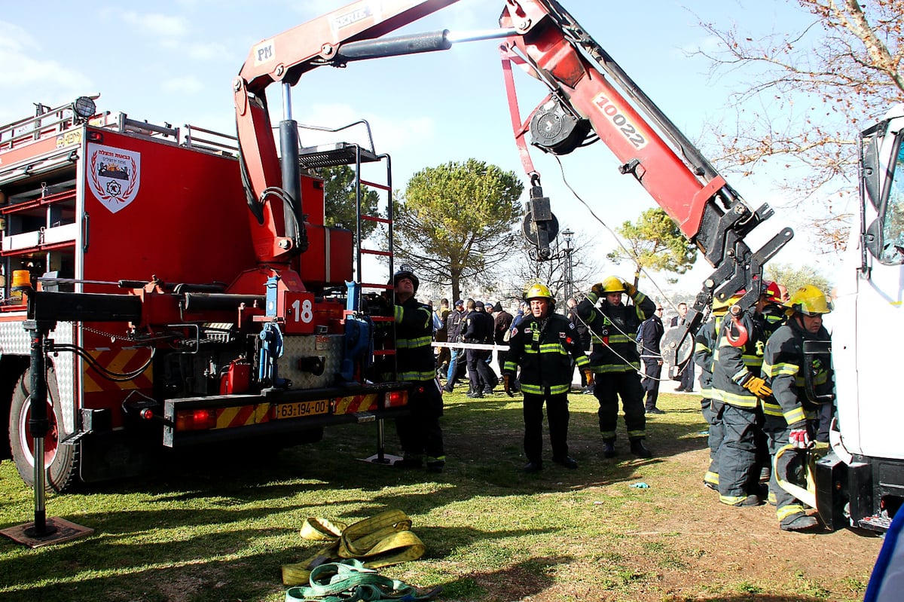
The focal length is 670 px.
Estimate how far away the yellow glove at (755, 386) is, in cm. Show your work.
Opposite edges: (748, 379), (770, 395)
Real size ≈ 21.1 cm
Size in the image = √((770 − 748)² + (395 − 379)²) = 27 px
Distance from the camera = focal length × real size ÷ size in the image = 670 × 21.1 ÷ 27 = 523.6 cm
